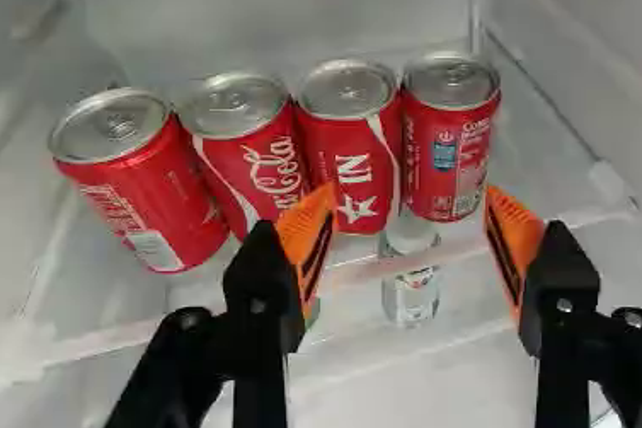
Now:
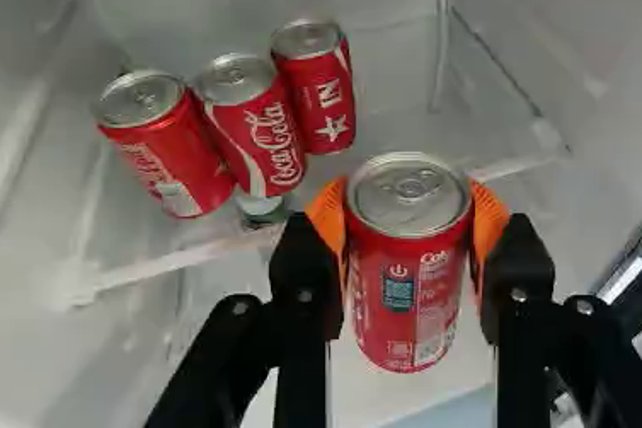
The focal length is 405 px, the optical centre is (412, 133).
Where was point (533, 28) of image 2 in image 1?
[594, 54]
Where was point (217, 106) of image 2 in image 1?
[208, 139]
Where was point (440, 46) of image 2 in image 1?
hidden
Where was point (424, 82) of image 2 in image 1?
hidden
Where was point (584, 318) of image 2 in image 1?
on the gripper
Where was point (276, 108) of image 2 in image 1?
[284, 143]
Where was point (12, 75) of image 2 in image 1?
out of view
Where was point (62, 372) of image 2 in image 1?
out of view
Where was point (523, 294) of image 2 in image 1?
on the gripper
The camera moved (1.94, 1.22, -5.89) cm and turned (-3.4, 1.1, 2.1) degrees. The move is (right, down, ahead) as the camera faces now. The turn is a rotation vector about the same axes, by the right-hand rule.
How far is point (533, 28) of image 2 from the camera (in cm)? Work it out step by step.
Same point in image 1: (594, 54)
Lens distortion: small
Corrected for the turn = (594, 54) rotated by (3.4, -1.1, -2.1) degrees = (584, 23)
Shift in x = 584 - 533 = 51 px
Pixels from centre = 584 - 412 = 172 px
Depth = (focal length * move right - pixels from centre * move ahead) / shift = (405 * 1.94 - 172 * (-5.89)) / 51 = (785.7 - (-1013.08)) / 51 = 1798.78 / 51 = 35.3 cm
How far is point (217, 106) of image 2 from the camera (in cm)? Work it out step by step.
Same point in image 1: (208, 139)
Lens distortion: small
Corrected for the turn = (208, 139) rotated by (3.4, -1.1, -2.1) degrees = (198, 123)
Shift in x = 198 - 217 = -19 px
Pixels from centre = 198 - 412 = -214 px
Depth = (focal length * move right - pixels from centre * move ahead) / shift = (405 * 1.94 - (-214) * (-5.89)) / (-19) = (785.7 - 1260.46) / (-19) = -474.76 / (-19) = 25.0 cm
